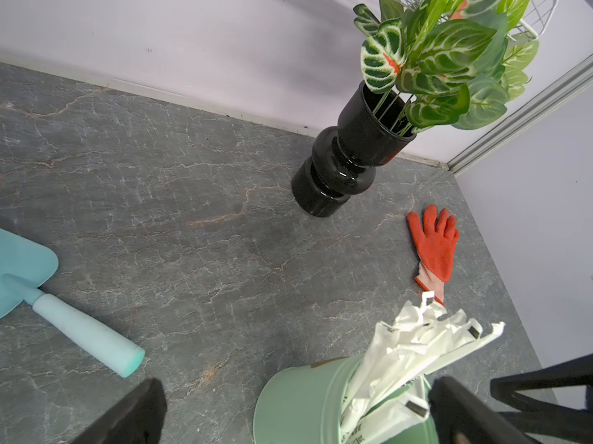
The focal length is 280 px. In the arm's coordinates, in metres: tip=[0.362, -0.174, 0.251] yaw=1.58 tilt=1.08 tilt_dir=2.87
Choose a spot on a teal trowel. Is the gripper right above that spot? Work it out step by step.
Teal trowel: at (1, 275)
Going straight down, the gripper lands at: (183, 408)
Offset right in the image ≈ -0.174 m
Offset up in the image ≈ 0.094 m
Image right, in the arm's axes = (cos(yaw), sin(yaw)) = (cos(1.58), sin(1.58)) = (-0.009, 1.000)
Image up, in the arm's axes = (-sin(yaw), cos(yaw)) = (-1.000, -0.009)
Move = offset right × image right + offset up × image up = -0.174 × (-0.009, 1.000) + 0.094 × (-1.000, -0.009) = (-0.092, -0.175) m
Goal = tip + move = (0.362, -0.174) + (-0.092, -0.175) = (0.270, -0.349) m
Distance to move = √((-0.092)² + (-0.175)²) = 0.198 m
Lined up (within 0.02 m)? 0.198 ≥ 0.02, so no
